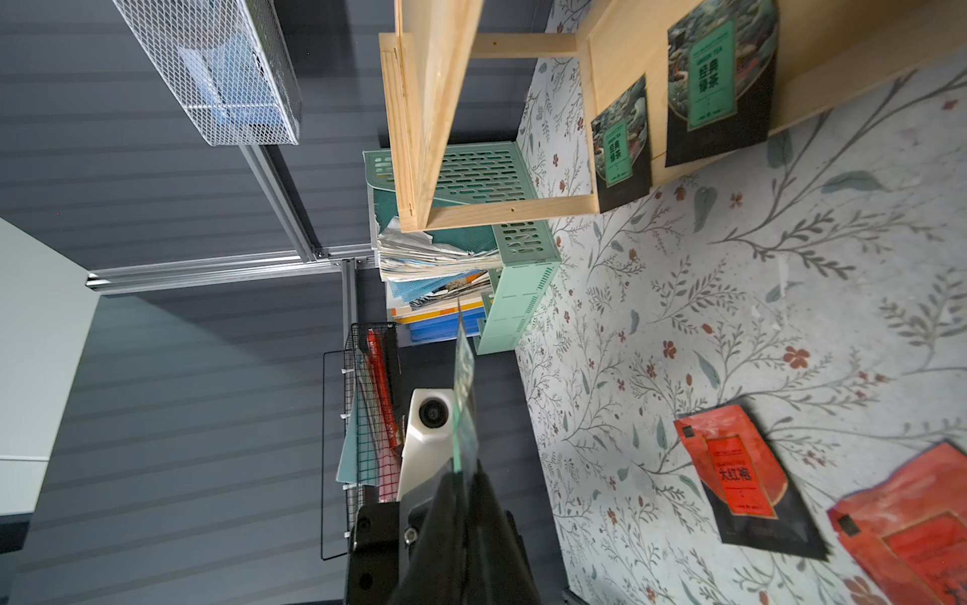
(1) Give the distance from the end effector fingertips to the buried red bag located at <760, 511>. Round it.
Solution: Something like 0.27 m.
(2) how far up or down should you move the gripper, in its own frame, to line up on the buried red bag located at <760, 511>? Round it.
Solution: Shift 0.15 m down.
